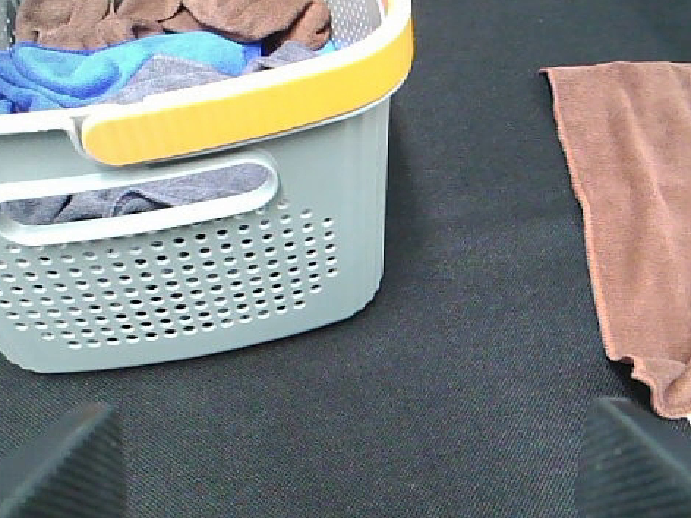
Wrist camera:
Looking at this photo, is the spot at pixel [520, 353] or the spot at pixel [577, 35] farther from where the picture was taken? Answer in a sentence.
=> The spot at pixel [577, 35] is the farther one.
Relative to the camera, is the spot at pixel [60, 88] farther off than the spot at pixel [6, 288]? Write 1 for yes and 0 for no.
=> 1
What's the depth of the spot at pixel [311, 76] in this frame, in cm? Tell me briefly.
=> 28.5 centimetres or so.
